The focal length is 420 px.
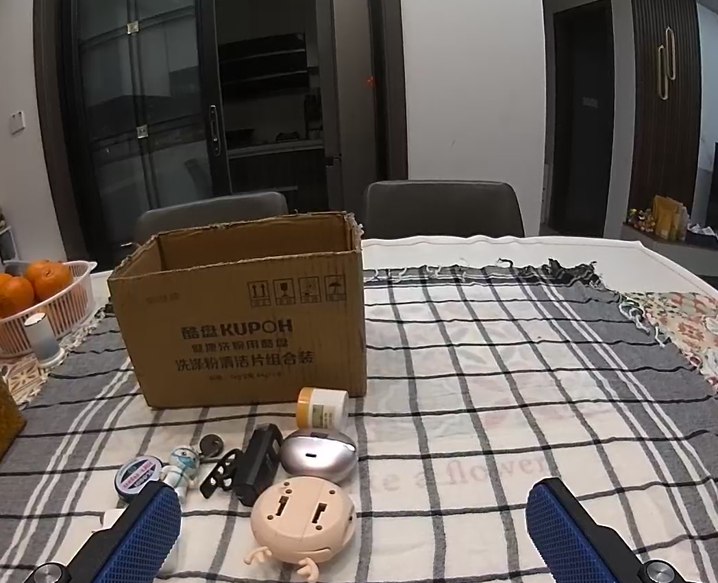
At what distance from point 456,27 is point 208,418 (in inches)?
64.54

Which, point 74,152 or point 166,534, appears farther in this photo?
point 74,152

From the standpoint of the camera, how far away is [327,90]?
1.70m

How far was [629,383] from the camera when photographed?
39.6 centimetres

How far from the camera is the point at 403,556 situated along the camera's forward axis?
0.786 feet

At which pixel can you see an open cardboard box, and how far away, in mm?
[250, 319], 358 mm

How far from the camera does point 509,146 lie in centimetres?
159.6

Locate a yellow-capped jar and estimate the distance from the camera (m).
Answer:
(322,408), 0.340 m

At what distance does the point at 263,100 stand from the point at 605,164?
8.371 ft

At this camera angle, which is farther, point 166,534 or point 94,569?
point 166,534

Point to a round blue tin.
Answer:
(137, 477)

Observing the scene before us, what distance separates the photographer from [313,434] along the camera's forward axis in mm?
318

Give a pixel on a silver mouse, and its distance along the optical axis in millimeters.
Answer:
(318, 456), 298 millimeters

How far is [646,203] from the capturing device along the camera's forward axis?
2436 millimetres

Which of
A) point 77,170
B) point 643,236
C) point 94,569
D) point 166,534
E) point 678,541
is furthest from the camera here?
point 643,236

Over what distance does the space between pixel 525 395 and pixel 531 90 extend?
1.55 metres

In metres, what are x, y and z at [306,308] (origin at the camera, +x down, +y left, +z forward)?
(0.014, 0.044, 0.357)

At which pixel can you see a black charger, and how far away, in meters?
[258,463], 0.292 meters

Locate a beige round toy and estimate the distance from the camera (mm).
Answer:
(303, 519), 236 mm

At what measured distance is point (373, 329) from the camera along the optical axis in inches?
20.81

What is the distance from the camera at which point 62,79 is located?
1392mm

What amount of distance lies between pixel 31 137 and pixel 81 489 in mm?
1881

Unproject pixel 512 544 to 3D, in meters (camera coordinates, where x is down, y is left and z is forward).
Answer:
(0.171, -0.109, 0.240)
